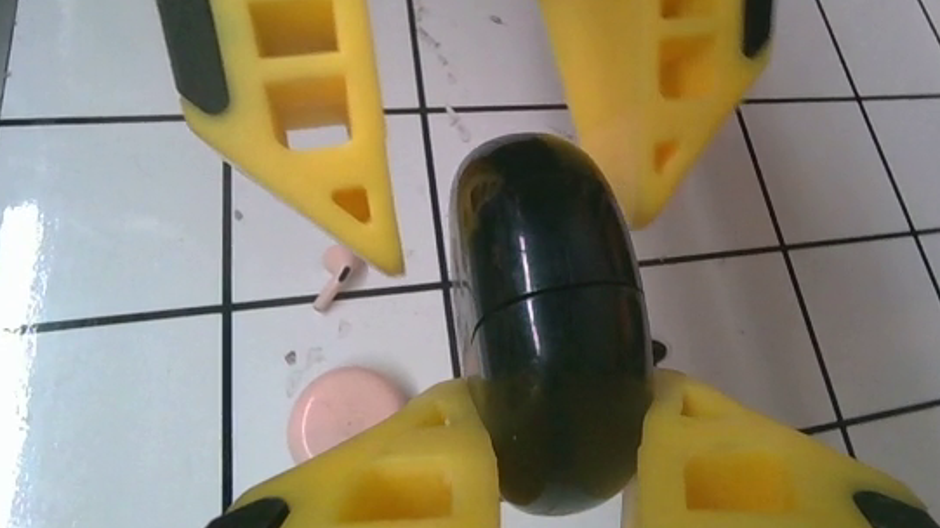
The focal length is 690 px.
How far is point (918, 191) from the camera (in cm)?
45.1
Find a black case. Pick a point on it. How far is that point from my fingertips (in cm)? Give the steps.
Where the fingertips would meet: at (562, 421), depth ≈ 9.3 cm
Black case: at (548, 318), depth ≈ 7.4 cm
Forward = object depth − fingertip depth = 7.4 − 9.3 = -1.9 cm
Right of the fingertips ≈ -0.2 cm
Down from the fingertips ≈ -1.8 cm
Straight-line distance = √(forward² + right² + down²) = √((-1.9)² + (-0.2)² + (-1.8)²) = 2.6 cm
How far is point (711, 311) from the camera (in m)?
0.373
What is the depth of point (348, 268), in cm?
32.3
